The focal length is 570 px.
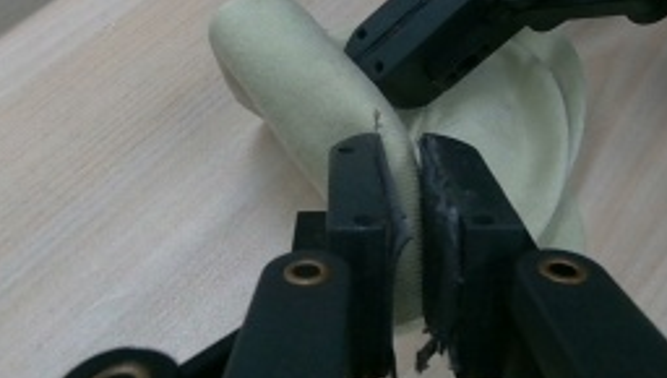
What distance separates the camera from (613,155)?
0.162 meters

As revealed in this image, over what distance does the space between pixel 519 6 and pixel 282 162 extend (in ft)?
0.256

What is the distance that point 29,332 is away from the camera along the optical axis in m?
0.147

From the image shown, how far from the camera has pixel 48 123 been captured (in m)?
0.171

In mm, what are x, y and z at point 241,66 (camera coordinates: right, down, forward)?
(-17, -23, 106)

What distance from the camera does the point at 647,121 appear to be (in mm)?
166

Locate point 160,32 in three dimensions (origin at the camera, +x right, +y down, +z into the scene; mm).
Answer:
(-57, -51, 183)

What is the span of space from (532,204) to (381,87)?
51mm

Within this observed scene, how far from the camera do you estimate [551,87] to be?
0.524 ft

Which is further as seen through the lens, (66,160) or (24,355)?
(66,160)

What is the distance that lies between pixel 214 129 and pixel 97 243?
0.045 m

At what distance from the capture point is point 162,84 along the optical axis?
175 millimetres

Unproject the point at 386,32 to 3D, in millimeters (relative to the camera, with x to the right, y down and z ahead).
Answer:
(13, -38, 136)

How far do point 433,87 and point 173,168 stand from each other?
7.7 centimetres

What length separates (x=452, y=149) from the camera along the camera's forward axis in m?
0.088

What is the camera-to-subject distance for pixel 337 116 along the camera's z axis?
0.326ft

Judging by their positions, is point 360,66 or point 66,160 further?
point 66,160

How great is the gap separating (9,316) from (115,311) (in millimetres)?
27

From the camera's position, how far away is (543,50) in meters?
0.165

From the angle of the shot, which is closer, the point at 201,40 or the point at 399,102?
the point at 399,102

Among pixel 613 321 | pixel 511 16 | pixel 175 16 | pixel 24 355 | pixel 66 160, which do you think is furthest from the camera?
pixel 175 16

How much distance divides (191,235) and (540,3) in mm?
105

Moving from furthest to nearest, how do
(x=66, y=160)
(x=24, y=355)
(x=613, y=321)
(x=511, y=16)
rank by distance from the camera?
(x=66, y=160)
(x=24, y=355)
(x=511, y=16)
(x=613, y=321)
